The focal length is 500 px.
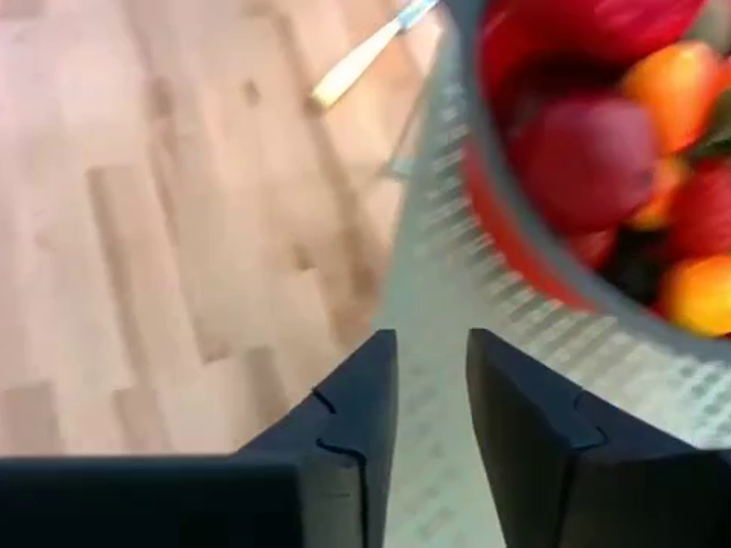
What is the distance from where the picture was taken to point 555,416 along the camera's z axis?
66 millimetres

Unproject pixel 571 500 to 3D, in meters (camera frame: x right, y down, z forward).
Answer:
(0.025, 0.028, 0.059)

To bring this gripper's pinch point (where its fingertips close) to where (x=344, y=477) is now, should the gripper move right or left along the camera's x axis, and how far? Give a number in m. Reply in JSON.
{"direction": "left", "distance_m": 0.019}

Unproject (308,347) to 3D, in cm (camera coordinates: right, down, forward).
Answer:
(-3.9, 5.1, 35.0)

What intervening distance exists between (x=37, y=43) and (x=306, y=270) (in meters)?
0.258

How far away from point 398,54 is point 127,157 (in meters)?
0.238

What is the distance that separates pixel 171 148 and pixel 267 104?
81mm

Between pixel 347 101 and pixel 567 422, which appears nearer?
pixel 567 422

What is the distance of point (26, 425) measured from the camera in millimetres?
306

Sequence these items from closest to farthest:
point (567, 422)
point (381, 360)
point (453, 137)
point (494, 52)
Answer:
point (567, 422)
point (381, 360)
point (494, 52)
point (453, 137)

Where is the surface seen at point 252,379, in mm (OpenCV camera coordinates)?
(-75, 71, 337)

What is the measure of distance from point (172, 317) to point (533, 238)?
26.0 centimetres

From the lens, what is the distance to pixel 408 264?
235mm

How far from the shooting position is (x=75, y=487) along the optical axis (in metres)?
0.037

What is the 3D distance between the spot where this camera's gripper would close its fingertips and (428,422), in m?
0.118

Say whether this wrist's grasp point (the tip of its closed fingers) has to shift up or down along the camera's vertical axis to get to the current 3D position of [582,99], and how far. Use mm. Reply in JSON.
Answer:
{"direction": "up", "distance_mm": 75}

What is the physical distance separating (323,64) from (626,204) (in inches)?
13.02

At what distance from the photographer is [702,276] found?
0.154 metres

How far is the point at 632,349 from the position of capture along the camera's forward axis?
0.241 meters

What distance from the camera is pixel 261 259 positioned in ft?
1.185

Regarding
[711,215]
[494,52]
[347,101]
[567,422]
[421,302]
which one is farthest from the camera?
[347,101]

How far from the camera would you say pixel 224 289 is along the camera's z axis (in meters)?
0.350

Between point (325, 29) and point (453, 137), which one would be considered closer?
point (453, 137)

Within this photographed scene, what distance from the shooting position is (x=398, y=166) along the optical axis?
40.2 centimetres

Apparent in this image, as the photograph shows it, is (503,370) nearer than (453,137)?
Yes

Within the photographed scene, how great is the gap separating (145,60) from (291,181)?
0.479 feet

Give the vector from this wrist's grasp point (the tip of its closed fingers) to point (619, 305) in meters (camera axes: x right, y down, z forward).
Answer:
(0.064, -0.008, 0.047)
